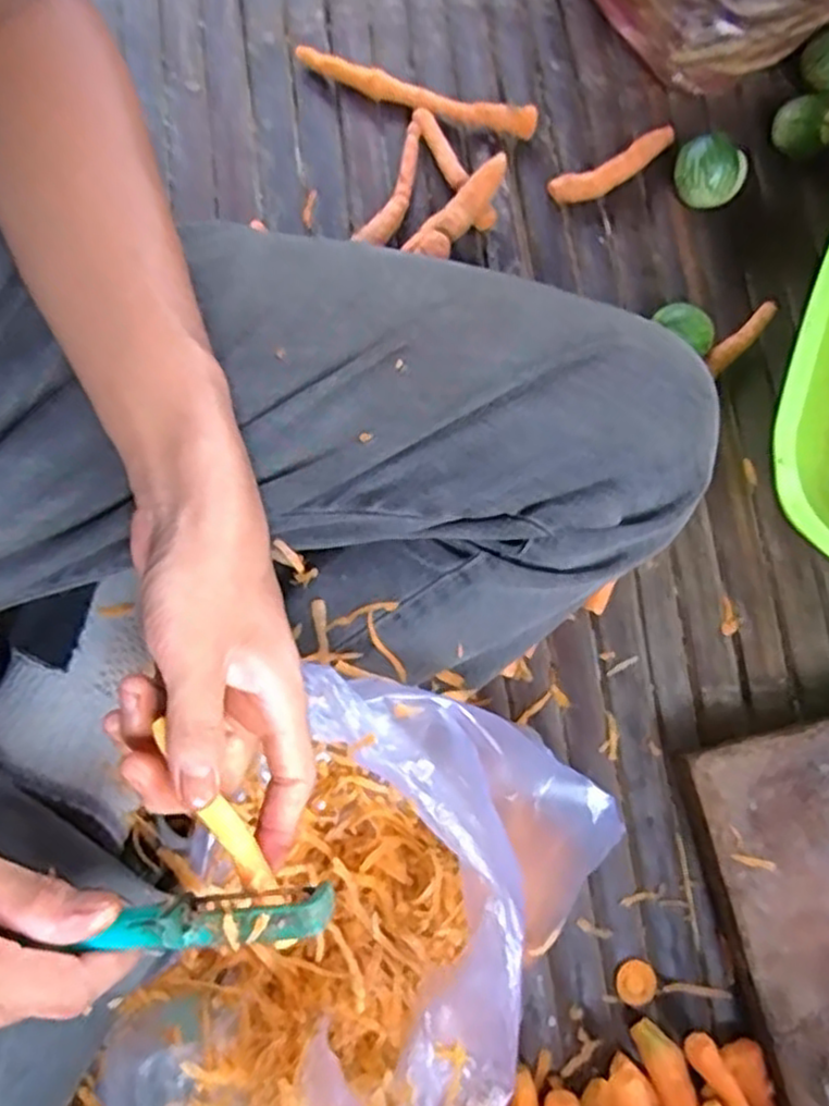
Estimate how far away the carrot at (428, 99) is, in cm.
54.7
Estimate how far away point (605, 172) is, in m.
0.527
